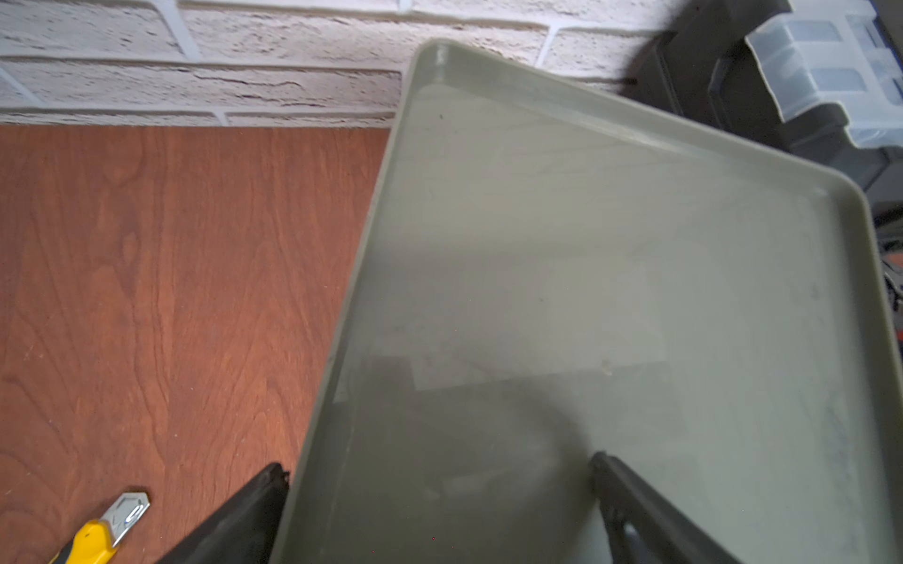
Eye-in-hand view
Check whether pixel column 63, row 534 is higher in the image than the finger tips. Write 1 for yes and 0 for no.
0
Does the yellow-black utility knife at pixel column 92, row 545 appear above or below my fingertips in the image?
below
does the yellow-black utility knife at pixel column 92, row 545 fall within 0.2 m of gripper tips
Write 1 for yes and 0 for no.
0
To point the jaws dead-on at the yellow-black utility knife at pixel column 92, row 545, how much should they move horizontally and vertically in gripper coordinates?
left by 0.249 m, then down by 0.163 m
